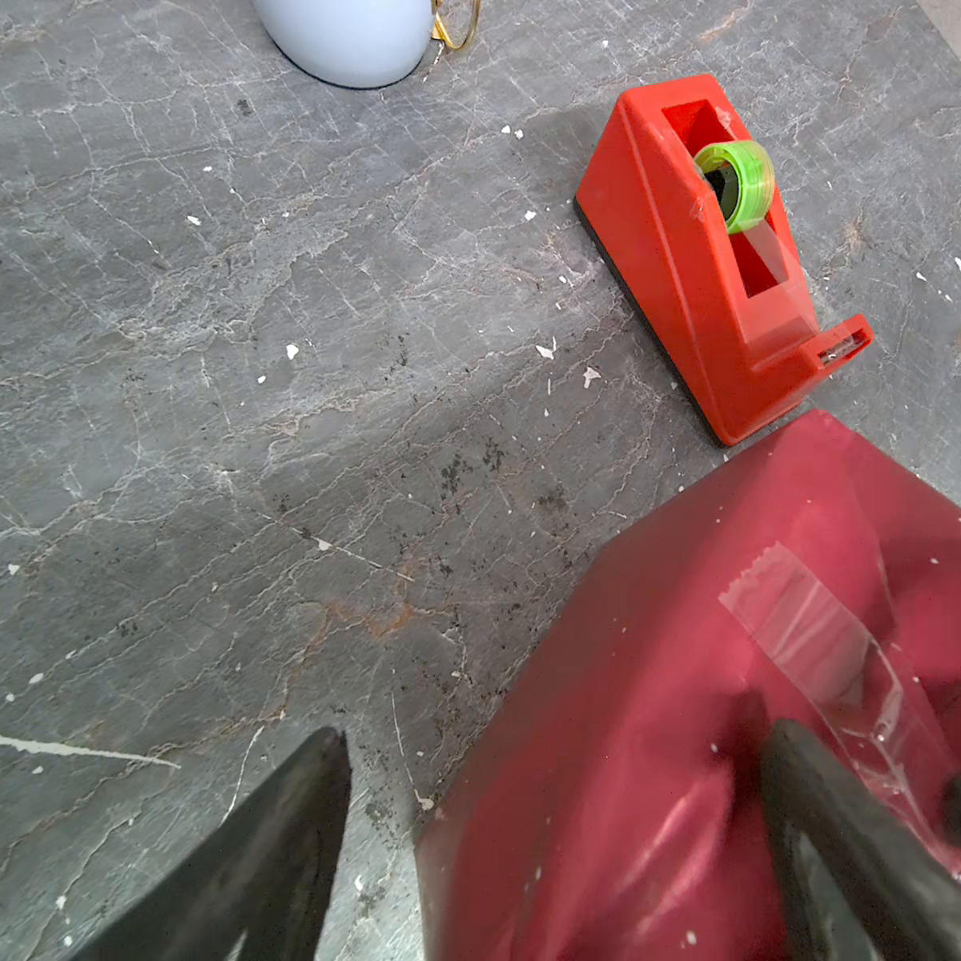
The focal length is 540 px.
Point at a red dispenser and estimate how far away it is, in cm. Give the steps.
Position in the image: (704, 275)
Edge pixels: (620, 97), (802, 396)
Apparent size = sqrt((802 - 620)^2 + (396 - 97)^2) = 350 px
Actual size ≈ 14.8 cm
Depth = focal length * actual size / apparent size = 540 * 14.8 / 350 = 22.8 cm
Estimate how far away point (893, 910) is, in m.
0.060
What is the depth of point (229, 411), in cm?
20.9
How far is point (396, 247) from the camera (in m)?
0.254
